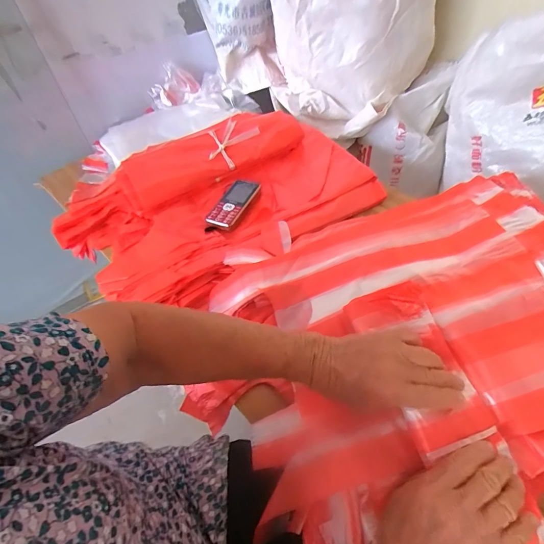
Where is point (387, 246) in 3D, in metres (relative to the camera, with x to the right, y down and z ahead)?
(0.160, -0.036, 0.483)

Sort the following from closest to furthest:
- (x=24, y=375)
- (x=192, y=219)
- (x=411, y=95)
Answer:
(x=24, y=375)
(x=192, y=219)
(x=411, y=95)

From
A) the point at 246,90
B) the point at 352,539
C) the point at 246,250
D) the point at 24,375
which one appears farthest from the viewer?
the point at 246,90

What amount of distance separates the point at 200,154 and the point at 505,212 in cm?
51.1

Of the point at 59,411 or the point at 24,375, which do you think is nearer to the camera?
the point at 24,375

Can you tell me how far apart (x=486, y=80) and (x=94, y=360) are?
0.746 meters

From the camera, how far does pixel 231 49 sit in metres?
0.795

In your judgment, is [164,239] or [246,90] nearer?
[164,239]

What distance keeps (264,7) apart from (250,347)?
2.570 feet

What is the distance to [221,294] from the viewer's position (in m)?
0.511

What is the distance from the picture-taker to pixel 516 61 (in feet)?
1.891

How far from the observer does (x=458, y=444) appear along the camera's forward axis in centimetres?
32.4

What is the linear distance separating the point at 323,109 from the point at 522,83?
0.385 metres

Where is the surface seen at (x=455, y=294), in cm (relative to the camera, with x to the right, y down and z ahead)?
(21.5, 2.7, 40.8)

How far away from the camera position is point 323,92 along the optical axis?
804 mm

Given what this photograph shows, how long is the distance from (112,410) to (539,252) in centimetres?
91.3

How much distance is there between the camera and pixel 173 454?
443 millimetres

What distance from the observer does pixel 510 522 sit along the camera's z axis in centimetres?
28.5

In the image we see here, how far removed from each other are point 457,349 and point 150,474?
0.372 m

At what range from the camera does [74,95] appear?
83.1 centimetres

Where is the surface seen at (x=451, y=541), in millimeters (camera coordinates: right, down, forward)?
(142, 214, 277)

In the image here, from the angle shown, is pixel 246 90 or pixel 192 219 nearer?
pixel 192 219

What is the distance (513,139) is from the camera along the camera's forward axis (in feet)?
2.089
